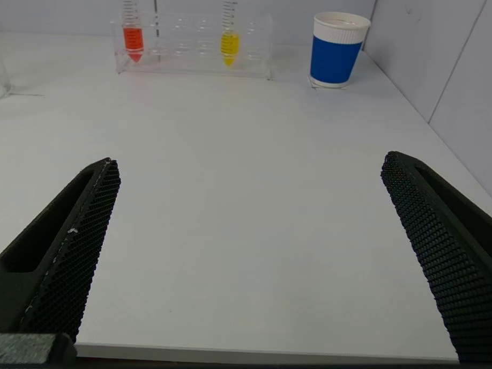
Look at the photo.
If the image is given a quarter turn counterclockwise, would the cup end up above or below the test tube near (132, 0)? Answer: Above.
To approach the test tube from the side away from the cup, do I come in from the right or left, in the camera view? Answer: Left.
